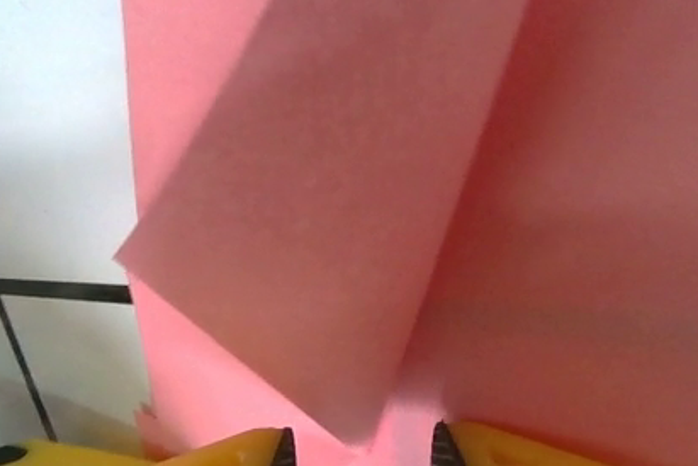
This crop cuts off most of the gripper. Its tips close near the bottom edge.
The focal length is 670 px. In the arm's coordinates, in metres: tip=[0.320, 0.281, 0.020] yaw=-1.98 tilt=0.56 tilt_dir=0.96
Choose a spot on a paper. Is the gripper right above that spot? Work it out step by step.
Paper: pixel (352, 170)
Going straight down, the gripper lands at: (390, 430)
Error right in the image ≈ -0.003 m
Error up in the image ≈ 0.040 m
Image right, in the arm's axes = (cos(yaw), sin(yaw)) = (cos(-1.98), sin(-1.98)) = (-0.398, -0.917)
Image up, in the arm's axes = (-sin(yaw), cos(yaw)) = (0.917, -0.398)
Move = error right × image right + error up × image up = -0.003 × (-0.398, -0.917) + 0.040 × (0.917, -0.398) = (0.038, -0.013) m
Goal = tip + move = (0.320, 0.281) + (0.038, -0.013) = (0.358, 0.268) m
Length of the move = √(0.038² + (-0.013)²) = 0.040 m
Lined up (within 0.02 m)? 0.040 ≥ 0.02, so no
